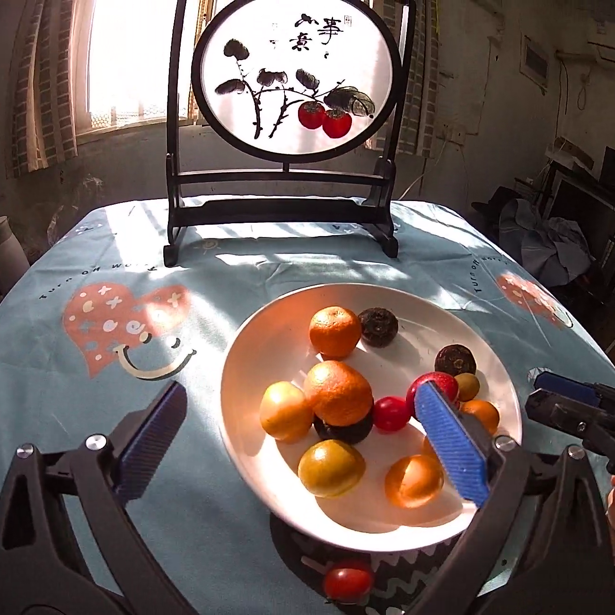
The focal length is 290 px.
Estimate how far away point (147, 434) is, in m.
0.076
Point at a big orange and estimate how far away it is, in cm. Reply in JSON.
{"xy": [338, 393], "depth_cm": 16.3}
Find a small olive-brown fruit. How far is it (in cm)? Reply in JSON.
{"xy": [468, 386], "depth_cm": 20.7}
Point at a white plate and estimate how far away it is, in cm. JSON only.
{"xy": [437, 317], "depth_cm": 29.0}
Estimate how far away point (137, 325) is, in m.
0.268
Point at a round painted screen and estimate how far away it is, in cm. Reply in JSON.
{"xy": [291, 81], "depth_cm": 32.7}
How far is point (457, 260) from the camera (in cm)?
44.3
